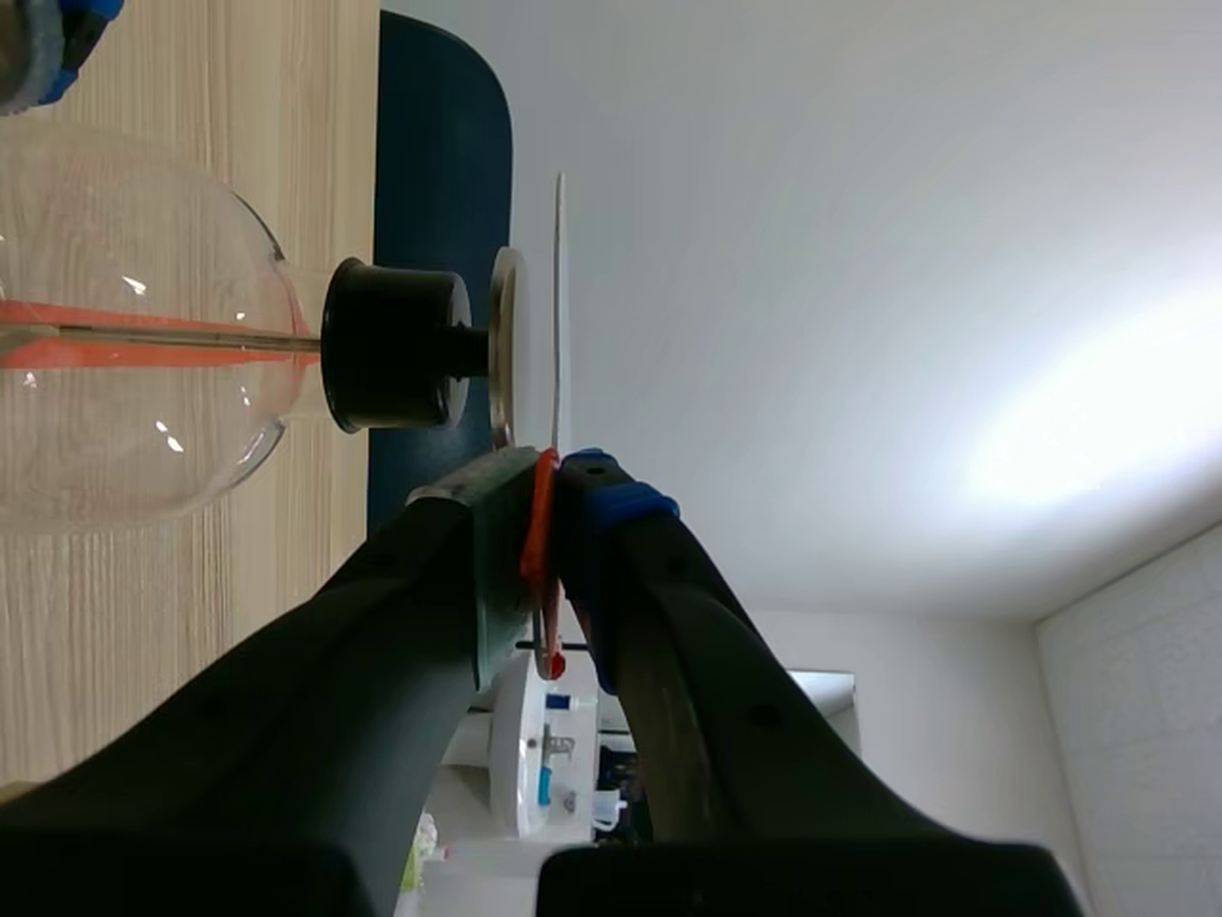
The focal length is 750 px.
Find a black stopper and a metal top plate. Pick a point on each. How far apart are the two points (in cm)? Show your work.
Black stopper: at (398, 346), depth ~ 15.6 cm
Metal top plate: at (508, 346), depth ~ 15.1 cm
Offset in the image plane ~ 2.4 cm
Depth offset = 15.6 - 15.1 = 0.5 cm
Total distance = sqrt(offset in the image plane**2 + depth offset**2) = sqrt(2.4**2 + 0.5**2) = 2.5 cm
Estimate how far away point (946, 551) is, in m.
2.083
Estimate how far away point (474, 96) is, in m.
0.605
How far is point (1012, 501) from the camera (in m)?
1.817
